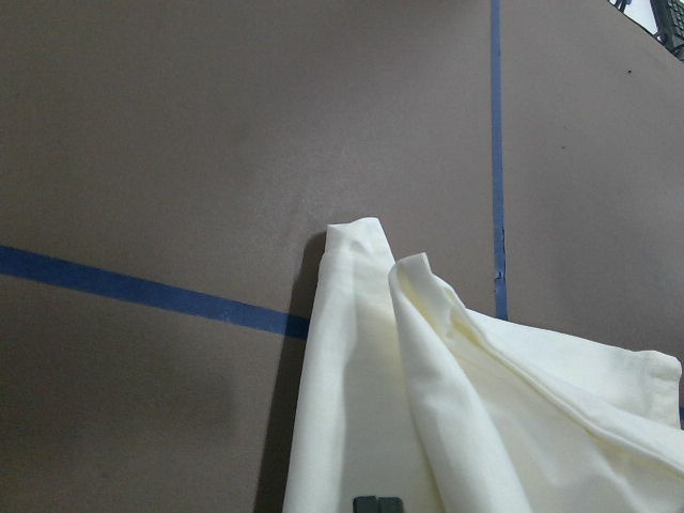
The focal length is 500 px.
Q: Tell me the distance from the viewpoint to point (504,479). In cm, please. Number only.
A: 20.3
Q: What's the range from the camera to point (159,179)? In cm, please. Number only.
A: 22.1
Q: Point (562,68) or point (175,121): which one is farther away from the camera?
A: point (562,68)
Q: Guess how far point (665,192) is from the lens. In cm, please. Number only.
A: 46.4
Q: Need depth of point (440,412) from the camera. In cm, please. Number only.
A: 21.2
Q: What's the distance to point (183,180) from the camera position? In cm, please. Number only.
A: 22.6
